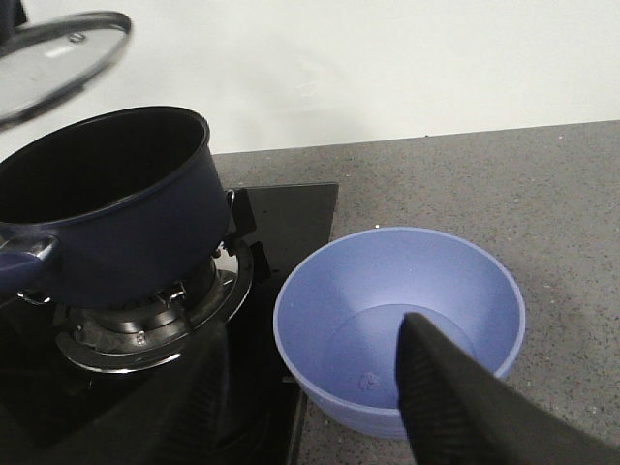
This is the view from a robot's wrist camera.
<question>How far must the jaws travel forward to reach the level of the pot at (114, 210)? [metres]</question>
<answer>0.186</answer>
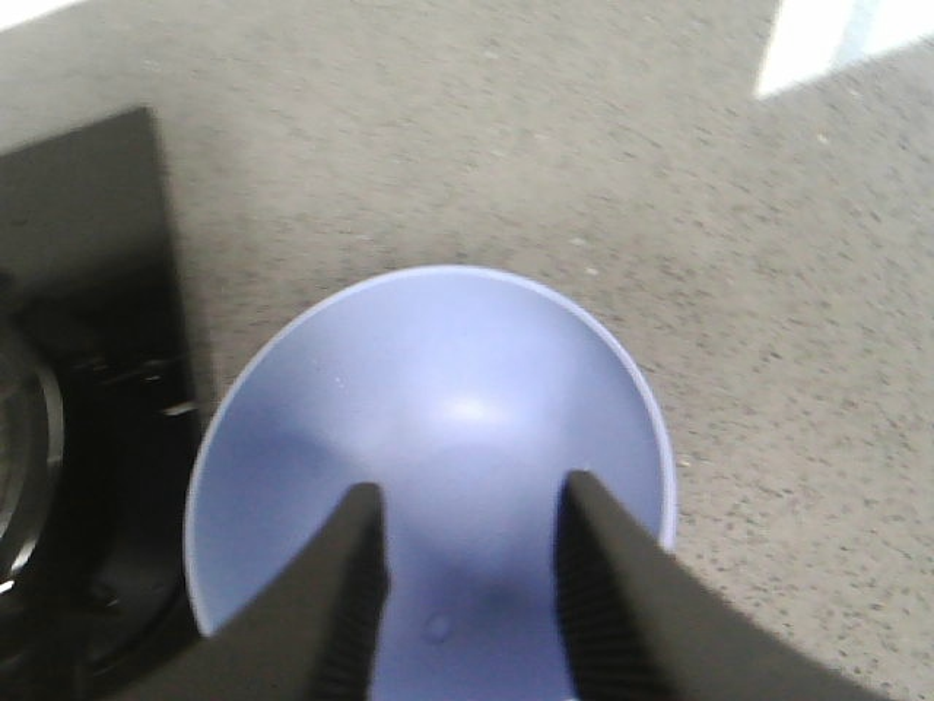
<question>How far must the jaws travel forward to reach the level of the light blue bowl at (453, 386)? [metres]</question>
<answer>0.162</answer>
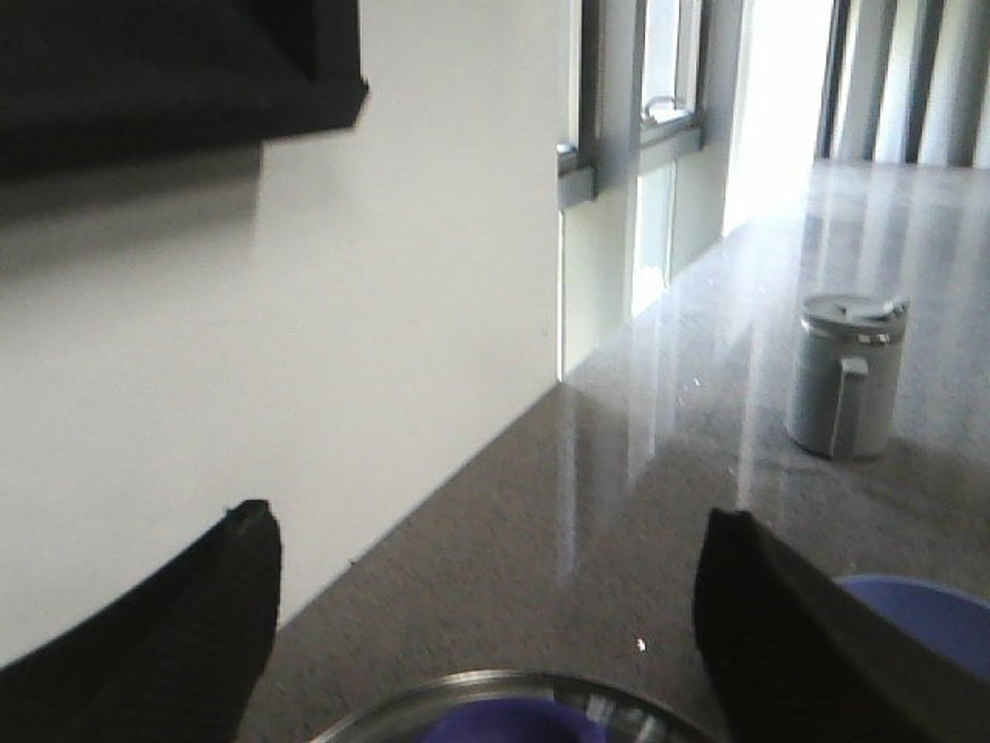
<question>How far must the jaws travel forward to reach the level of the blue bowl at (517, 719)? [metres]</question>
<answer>0.093</answer>
